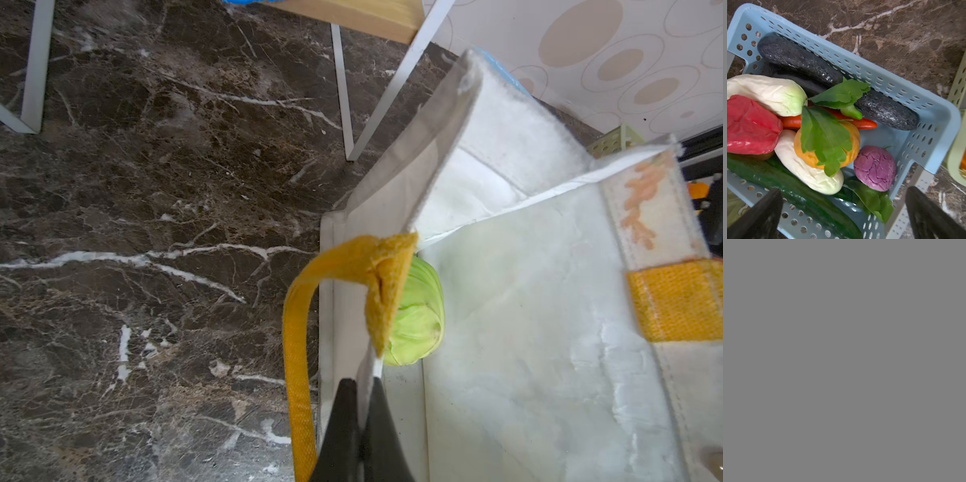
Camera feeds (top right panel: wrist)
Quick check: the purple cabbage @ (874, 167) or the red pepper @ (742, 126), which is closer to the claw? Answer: the purple cabbage
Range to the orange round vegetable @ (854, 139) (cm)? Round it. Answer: 17 cm
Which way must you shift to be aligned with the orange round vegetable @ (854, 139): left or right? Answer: right
